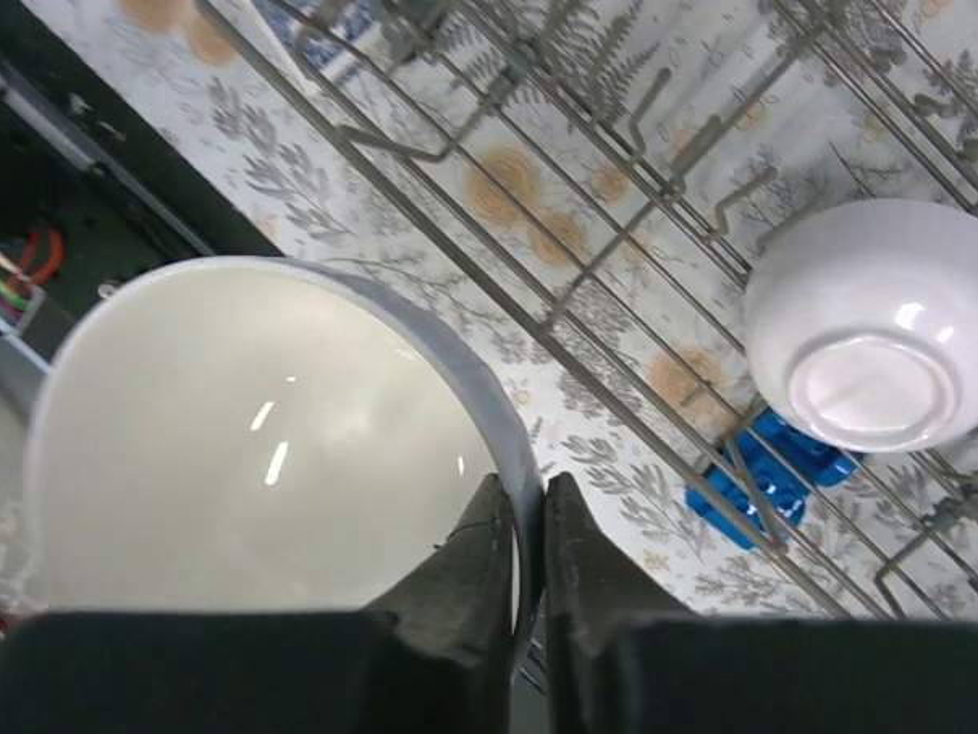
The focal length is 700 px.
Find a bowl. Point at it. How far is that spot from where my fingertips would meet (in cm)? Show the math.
Where the fingertips would meet: pixel (530, 482), depth: about 14.9 cm
Bowl: pixel (891, 290), depth: about 24.6 cm
Forward = object depth - fingertip depth = 24.6 - 14.9 = 9.7 cm
Right of the fingertips: about 12.7 cm
Down from the fingertips: about -5.6 cm
Total distance = sqrt(forward^2 + right^2 + down^2) = sqrt(9.7^2 + 12.7^2 + (-5.6)^2) = 16.9 cm
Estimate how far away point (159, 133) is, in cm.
39.1
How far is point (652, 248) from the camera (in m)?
0.374
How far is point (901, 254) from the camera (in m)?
0.246
